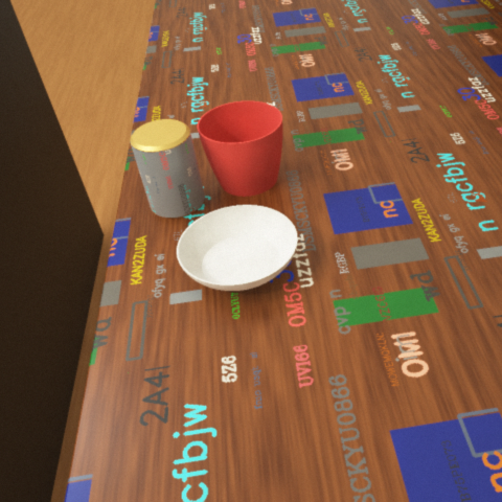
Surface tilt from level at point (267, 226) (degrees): 47
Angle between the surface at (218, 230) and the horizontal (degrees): 46
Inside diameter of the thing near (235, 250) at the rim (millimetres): 135
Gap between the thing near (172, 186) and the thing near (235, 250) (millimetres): 56
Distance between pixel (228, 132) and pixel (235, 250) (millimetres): 209
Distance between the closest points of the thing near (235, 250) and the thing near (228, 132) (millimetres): 59
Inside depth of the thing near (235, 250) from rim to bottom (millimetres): 29
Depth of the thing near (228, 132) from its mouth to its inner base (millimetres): 88
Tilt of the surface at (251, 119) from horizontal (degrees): 83
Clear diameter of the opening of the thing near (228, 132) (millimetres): 108
